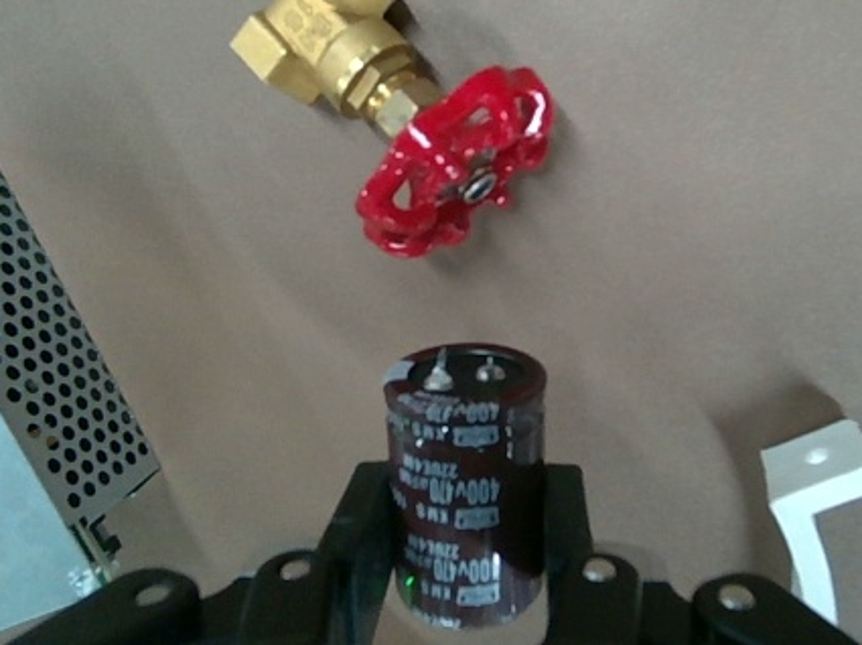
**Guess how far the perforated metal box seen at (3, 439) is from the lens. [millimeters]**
It's 197 mm away.

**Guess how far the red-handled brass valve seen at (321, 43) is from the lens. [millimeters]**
It's 178 mm away.

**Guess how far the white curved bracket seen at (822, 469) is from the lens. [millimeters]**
It's 185 mm away.

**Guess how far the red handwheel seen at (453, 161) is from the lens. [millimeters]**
It's 159 mm away.

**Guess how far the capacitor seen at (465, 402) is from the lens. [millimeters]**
It's 135 mm away.

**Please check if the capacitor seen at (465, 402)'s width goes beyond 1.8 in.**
No

